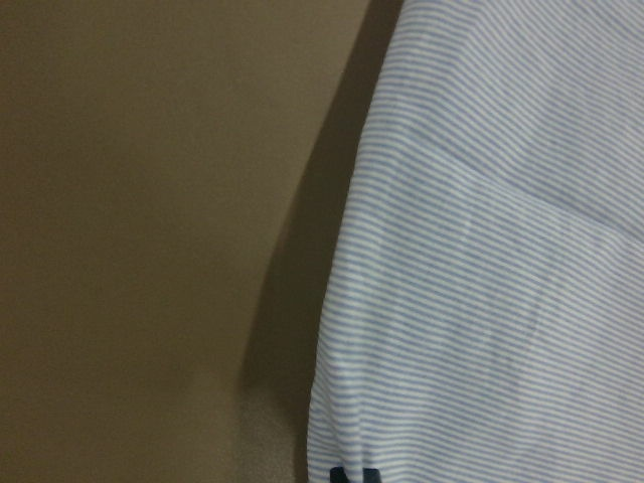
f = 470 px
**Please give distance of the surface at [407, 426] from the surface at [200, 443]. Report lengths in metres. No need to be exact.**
It's about 0.07 metres.

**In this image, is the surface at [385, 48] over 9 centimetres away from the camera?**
yes

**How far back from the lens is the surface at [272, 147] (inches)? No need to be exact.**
Estimated at 6 inches.

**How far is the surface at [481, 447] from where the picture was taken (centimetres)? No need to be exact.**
Its depth is about 18 centimetres.

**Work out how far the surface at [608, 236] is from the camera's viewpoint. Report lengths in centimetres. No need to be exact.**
Estimated at 20 centimetres.

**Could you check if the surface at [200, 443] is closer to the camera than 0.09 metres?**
no

